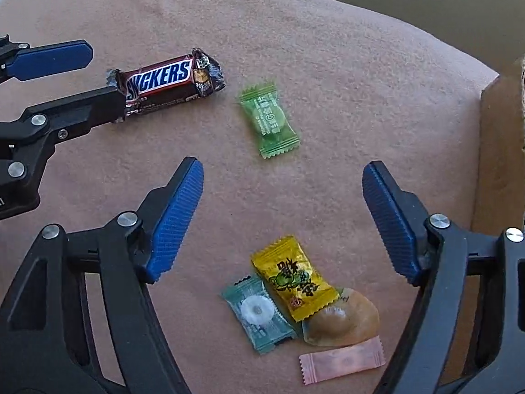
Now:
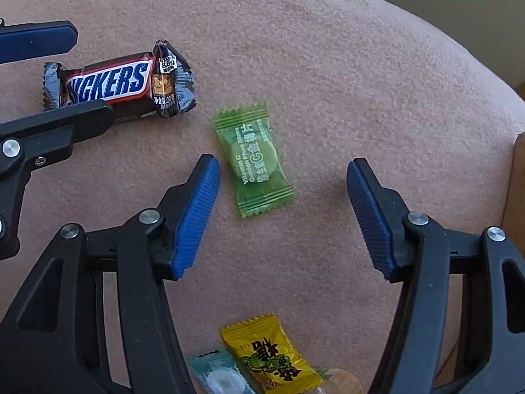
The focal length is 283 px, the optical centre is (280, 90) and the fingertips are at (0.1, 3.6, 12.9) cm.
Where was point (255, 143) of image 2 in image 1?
[268, 108]
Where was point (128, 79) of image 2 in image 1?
[176, 72]
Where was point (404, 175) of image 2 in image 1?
[381, 123]
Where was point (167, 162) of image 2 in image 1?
[207, 129]
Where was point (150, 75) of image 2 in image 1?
[191, 68]
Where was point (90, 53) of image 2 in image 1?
[141, 62]
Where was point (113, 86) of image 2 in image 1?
[165, 78]
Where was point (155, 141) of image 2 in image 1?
[197, 115]
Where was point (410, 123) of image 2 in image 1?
[382, 87]
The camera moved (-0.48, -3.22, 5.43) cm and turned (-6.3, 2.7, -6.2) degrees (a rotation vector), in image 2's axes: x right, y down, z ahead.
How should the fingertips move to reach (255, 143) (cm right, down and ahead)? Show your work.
Same point in image 1: (268, 108)
Lens distortion: small
With the camera's turn undone = (268, 108) rotated by (6.3, -2.7, 6.2) degrees = (254, 75)
Parallax in y = 75 - 143 = -68 px
Pixels from centre = 75 - 90 = -15 px
Depth = (focal length · move down - pixels from centre · move ahead) / parallax = (283 · (-3.22) - (-15) · 5.43) / (-68) = (-911.26 - (-81.45)) / (-68) = -829.81 / (-68) = 12.2 cm
Right of the camera = (x - centre x) · depth / focal length = (255 - 280) · 12.2 / 283 = -1.1 cm
Down from the camera = (y - centre y) · depth / focal length = (143 - 90) · 12.2 / 283 = 2.3 cm
Offset = (right, down, depth) - fingertips = (-1.1, 2.3, 12.2) - (0.1, 3.6, 12.9) = (-1.2, -1.3, -0.7) cm
Between the fingers? maybe
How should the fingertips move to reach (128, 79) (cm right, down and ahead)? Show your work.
Same point in image 1: (176, 72)
Lens distortion: large, but it mostly cancels out here
With the camera's turn undone = (176, 72) rotated by (6.3, -2.7, 6.2) degrees = (163, 27)
Parallax in y = 27 - 79 = -52 px
Pixels from centre = 27 - 90 = -63 px
Depth = (focal length · move down - pixels from centre · move ahead) / parallax = (283 · (-3.22) - (-63) · 5.43) / (-52) = (-911.26 - (-342.09)) / (-52) = -569.17 / (-52) = 10.9 cm
Right of the camera ≈ -6.5 cm
Down from the camera ≈ -0.5 cm
Offset = (right, down, depth) - fingertips = (-6.5, -0.5, 10.9) - (0.1, 3.6, 12.9) = (-6.6, -4.1, -2.0) cm
Between the fingers? no
